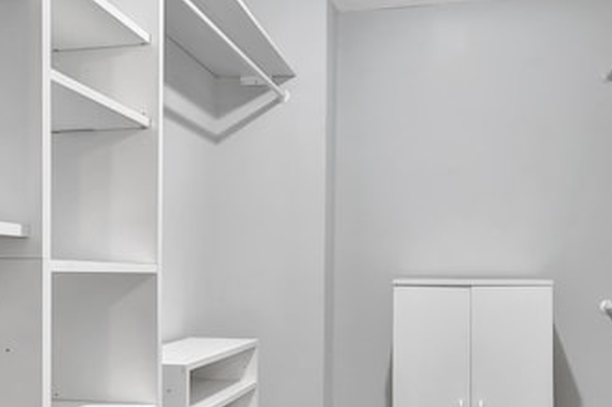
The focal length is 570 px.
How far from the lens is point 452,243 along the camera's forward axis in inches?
110

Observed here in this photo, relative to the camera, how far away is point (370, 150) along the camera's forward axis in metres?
2.97

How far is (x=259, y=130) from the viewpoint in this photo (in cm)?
288

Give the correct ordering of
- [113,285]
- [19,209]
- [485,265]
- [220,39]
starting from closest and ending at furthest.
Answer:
1. [19,209]
2. [113,285]
3. [220,39]
4. [485,265]

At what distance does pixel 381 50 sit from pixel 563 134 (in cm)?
100

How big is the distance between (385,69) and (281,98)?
57 centimetres

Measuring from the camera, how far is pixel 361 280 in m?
2.89

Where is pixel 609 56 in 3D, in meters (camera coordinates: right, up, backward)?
(1.46, 0.70, -2.73)

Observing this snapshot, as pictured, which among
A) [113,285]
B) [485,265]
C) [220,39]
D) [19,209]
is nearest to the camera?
[19,209]

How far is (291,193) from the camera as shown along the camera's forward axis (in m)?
2.79

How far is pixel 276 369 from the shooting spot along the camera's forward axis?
269 centimetres

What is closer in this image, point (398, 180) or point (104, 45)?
point (104, 45)

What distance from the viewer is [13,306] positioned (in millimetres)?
1072

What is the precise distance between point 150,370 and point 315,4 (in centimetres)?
201

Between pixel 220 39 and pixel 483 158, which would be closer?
pixel 220 39

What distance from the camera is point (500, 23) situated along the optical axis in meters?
2.87

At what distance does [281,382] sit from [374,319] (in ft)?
1.83

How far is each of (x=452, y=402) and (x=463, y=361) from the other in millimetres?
178

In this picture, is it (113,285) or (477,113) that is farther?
(477,113)

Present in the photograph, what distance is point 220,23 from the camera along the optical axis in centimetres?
241

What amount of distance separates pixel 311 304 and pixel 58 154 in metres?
1.40

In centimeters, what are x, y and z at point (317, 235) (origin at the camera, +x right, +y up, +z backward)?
(6, -16, -272)

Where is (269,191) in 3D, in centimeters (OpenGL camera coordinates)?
(-17, 5, -282)
